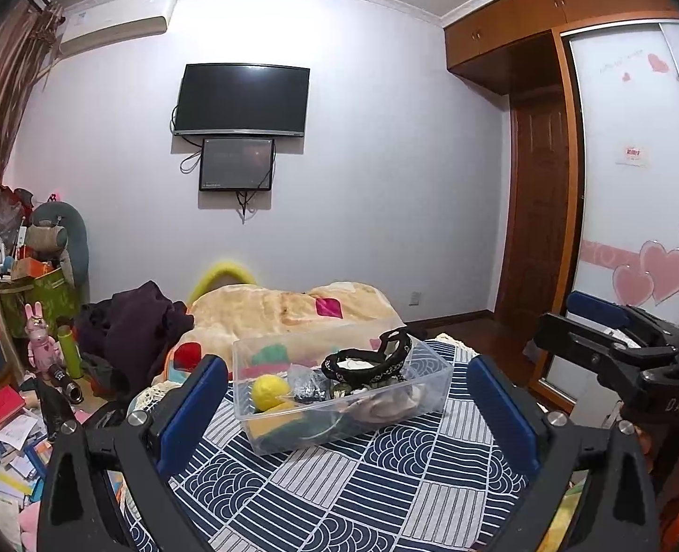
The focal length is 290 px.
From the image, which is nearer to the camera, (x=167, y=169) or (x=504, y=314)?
(x=167, y=169)

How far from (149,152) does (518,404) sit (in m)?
1.773

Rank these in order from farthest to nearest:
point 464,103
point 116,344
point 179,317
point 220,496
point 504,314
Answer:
point 504,314 > point 464,103 > point 179,317 > point 116,344 > point 220,496

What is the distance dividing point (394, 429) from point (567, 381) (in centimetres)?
138.5

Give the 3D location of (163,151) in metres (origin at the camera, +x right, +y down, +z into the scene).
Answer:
(-0.979, -0.683, 1.272)

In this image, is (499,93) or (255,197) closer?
(255,197)

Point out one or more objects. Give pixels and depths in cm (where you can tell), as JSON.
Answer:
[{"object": "clear plastic bin", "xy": [430, 397]}, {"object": "yellow pom-pom ball", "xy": [270, 391], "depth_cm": 30.1}, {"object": "wardrobe", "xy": [639, 183]}, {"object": "beige blanket", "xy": [292, 310], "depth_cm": 87.4}]

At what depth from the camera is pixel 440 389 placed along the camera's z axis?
0.328 m

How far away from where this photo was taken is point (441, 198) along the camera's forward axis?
6.389 ft

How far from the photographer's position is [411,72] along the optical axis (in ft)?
5.340

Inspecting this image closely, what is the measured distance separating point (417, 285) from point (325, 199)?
3.031 feet

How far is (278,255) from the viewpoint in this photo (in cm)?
165.8

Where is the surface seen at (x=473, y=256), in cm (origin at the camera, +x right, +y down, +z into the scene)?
(109.8, -16.1, 219.1)

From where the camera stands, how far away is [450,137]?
185.6 centimetres

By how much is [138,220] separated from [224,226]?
20.72 inches

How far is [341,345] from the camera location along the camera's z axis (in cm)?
45.1

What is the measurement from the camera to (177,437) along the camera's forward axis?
0.224 feet

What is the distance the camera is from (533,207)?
6.130 feet
